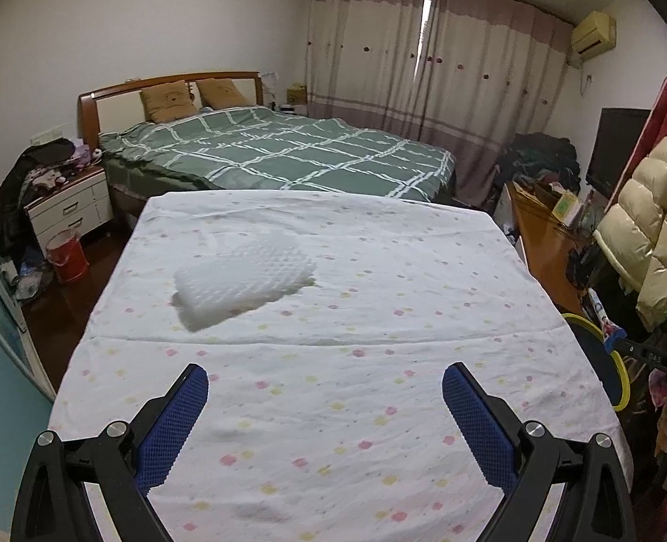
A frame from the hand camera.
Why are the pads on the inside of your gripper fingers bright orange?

They aren't orange; they're dark blue.

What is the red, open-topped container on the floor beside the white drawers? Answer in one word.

Bucket

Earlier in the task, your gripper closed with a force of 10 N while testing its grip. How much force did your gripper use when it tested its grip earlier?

My gripper used a force of 10 N.

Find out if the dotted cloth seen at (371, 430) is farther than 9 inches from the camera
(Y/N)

N.

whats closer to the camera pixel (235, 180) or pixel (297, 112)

Pixel (235, 180).

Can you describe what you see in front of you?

My two gripper fingers are over a table covered with a white spotted cloth, with a clear bubbly sheet lying on it and a bedroom behind.

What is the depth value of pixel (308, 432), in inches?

7.2 inches.

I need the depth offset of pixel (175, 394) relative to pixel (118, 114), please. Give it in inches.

-52.9 inches.

